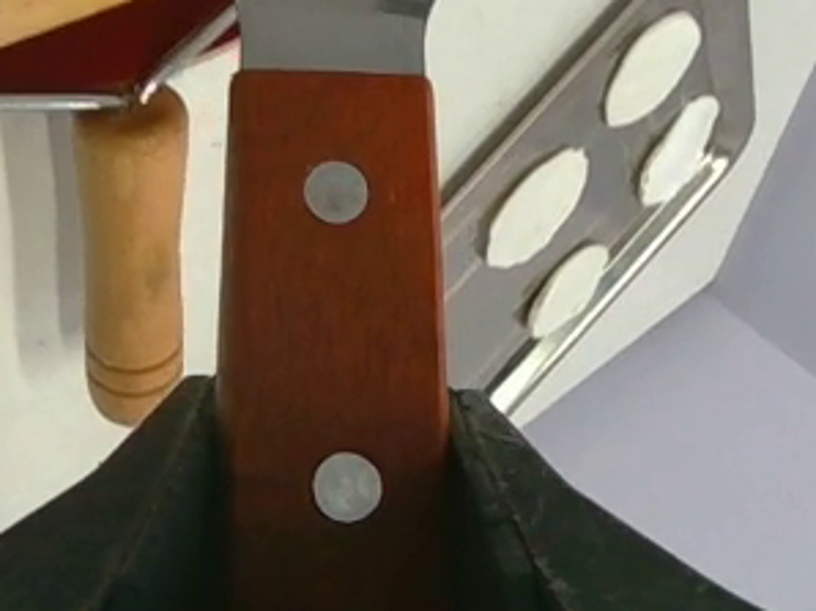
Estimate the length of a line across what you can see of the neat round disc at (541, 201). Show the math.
True size ~ 6.9 cm
Edges: (492, 263), (581, 152)
Size in the image = sqrt((581 - 492)**2 + (263 - 152)**2) = 142 px
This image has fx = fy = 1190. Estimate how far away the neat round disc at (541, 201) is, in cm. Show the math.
Distance from the camera = focal length * true size / size in the image = 1190 * 6.9 / 142 = 57.8 cm
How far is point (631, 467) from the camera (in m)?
0.839
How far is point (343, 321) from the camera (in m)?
0.122
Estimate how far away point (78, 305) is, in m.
0.384
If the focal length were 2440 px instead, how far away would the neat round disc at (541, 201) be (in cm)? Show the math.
Distance from the camera = focal length * true size / size in the image = 2440 * 6.9 / 142 = 118.6 cm
